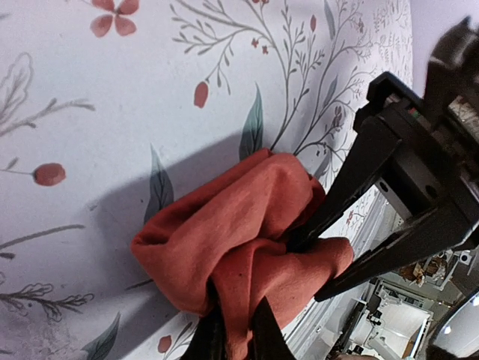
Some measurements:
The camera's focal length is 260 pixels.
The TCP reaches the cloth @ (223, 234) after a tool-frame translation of 0.2 in left, 1.5 in up and 0.1 in back.
